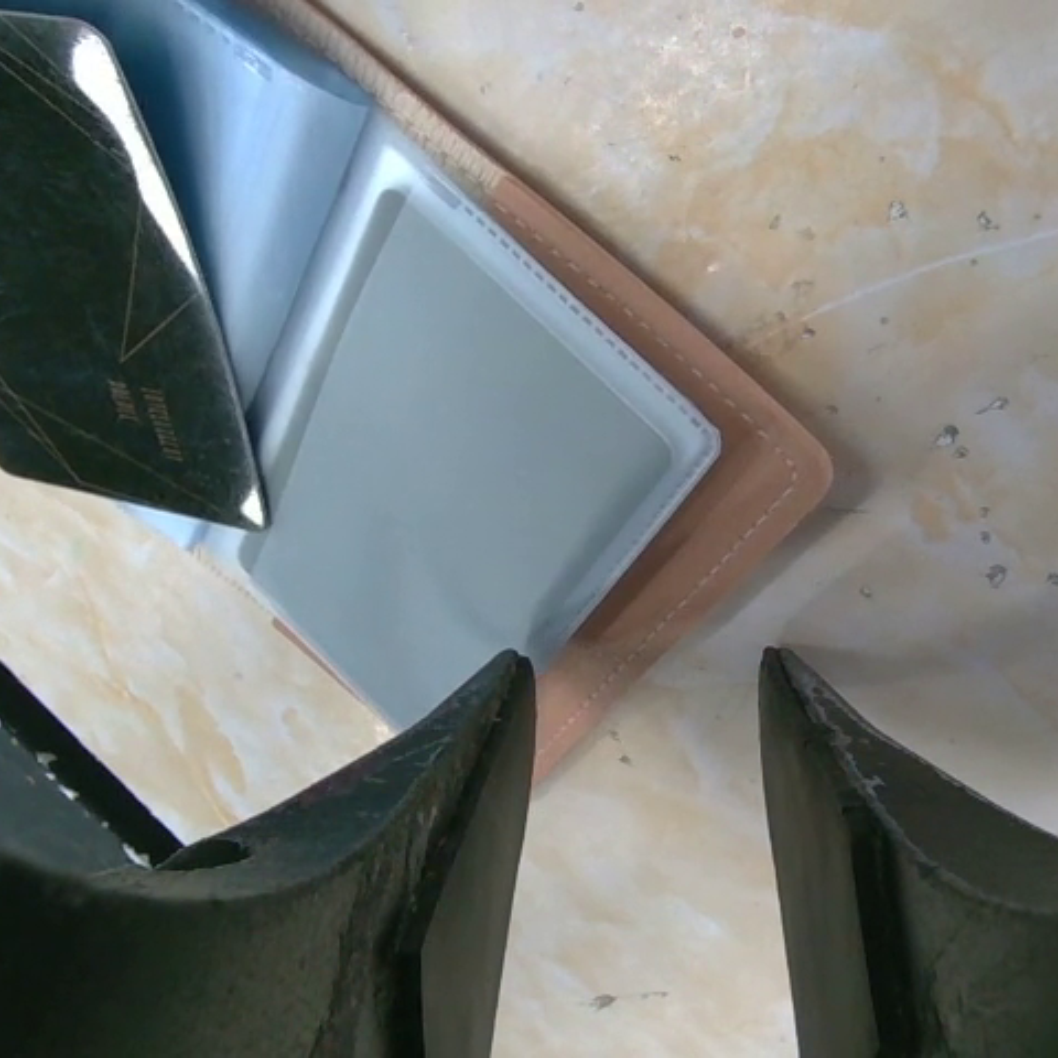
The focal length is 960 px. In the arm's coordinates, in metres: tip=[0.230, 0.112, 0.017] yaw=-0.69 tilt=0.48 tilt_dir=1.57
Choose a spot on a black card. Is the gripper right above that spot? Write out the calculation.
Black card: at (27, 241)
Where the gripper would land: (647, 667)
Gap right in the image ≈ -0.082 m
Gap up in the image ≈ 0.063 m
Image right, in the arm's axes = (cos(yaw), sin(yaw)) = (cos(-0.69), sin(-0.69)) = (0.771, -0.637)
Image up, in the arm's axes = (-sin(yaw), cos(yaw)) = (0.637, 0.771)
Move = gap right × image right + gap up × image up = -0.082 × (0.771, -0.637) + 0.063 × (0.637, 0.771) = (-0.023, 0.101) m
Target = tip + move = (0.230, 0.112) + (-0.023, 0.101) = (0.207, 0.213) m
Length of the move = √((-0.023)² + 0.101²) = 0.104 m
Lined up (within 0.02 m)? 0.104 ≥ 0.02, so no
